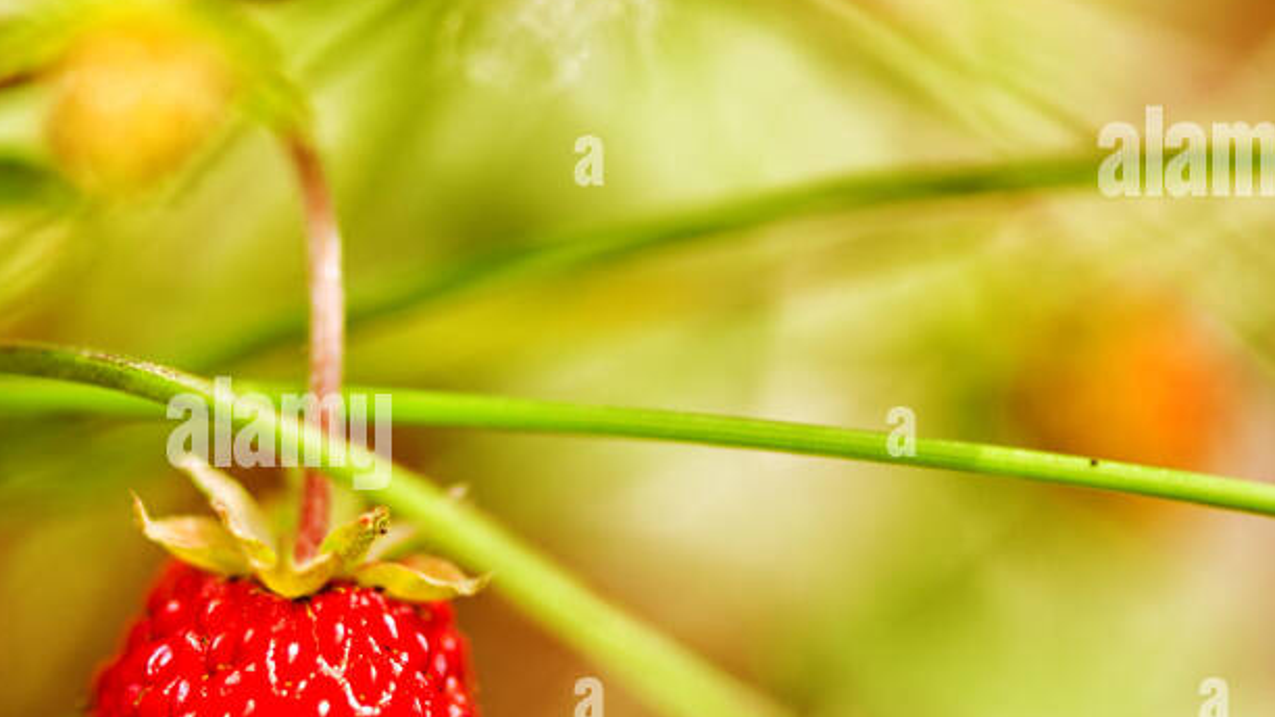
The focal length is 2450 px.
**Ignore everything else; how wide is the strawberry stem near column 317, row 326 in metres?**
0.001

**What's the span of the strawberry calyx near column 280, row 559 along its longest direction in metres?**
0.011

